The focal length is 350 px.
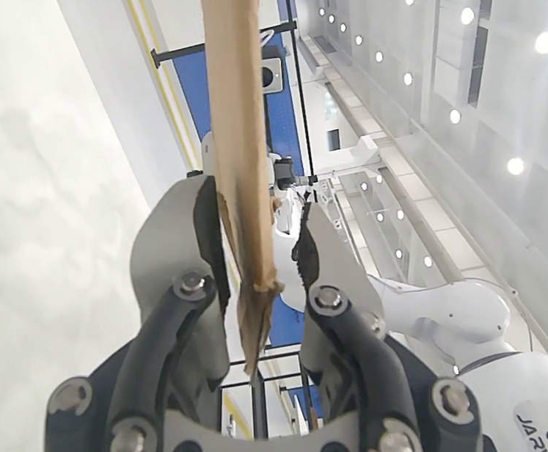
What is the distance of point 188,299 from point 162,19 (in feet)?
10.30

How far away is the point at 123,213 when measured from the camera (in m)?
0.57

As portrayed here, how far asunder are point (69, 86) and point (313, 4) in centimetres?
786.1

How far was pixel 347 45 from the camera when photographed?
726.2 cm

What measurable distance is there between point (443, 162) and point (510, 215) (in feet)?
4.58

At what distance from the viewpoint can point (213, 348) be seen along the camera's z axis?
0.294 feet

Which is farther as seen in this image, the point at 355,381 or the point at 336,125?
the point at 336,125

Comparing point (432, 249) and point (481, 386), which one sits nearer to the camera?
point (481, 386)

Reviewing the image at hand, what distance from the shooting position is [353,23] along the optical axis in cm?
677.9

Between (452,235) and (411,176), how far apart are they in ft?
4.41

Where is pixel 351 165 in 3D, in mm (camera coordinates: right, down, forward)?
(1455, -1143, 6638)

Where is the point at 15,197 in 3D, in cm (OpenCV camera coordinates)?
(-25.8, -2.8, 33.6)

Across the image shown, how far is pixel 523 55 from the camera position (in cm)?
377.1

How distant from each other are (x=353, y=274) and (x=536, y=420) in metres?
0.45

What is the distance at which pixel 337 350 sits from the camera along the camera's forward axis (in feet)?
0.26

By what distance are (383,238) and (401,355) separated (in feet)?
21.84

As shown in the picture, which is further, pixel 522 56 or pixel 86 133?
pixel 522 56

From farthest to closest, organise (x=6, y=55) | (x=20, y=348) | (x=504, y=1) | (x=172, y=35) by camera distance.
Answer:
1. (x=504, y=1)
2. (x=172, y=35)
3. (x=6, y=55)
4. (x=20, y=348)

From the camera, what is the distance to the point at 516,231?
463.4cm

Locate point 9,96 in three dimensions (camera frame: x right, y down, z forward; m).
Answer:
(-0.276, -0.135, 0.344)

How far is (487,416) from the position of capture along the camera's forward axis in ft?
1.38

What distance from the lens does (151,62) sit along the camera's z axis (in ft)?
9.24

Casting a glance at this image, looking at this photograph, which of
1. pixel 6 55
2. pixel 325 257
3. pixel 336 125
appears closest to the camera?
pixel 325 257
